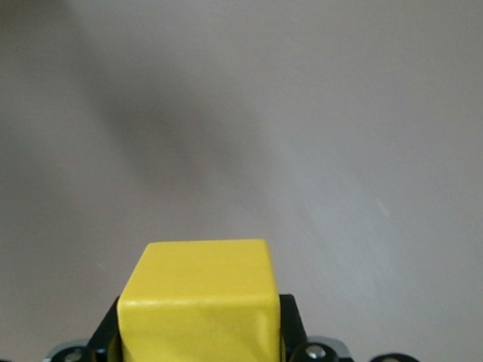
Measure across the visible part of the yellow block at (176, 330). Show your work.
Real span ≈ 4.8 cm
Endpoints: (120, 330), (279, 330)
Span in the image = 279 - 120 = 159 px
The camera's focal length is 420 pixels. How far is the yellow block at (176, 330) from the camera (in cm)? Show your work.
Distance from the camera = focal length · real span / span in the image = 420 · 4.8 / 159 = 12.7 cm
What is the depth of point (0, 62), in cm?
41.5
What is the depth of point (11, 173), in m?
0.418
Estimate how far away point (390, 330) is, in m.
0.406
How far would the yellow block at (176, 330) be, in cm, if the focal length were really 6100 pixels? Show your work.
Distance from the camera = focal length · real span / span in the image = 6100 · 4.8 / 159 = 184.2 cm
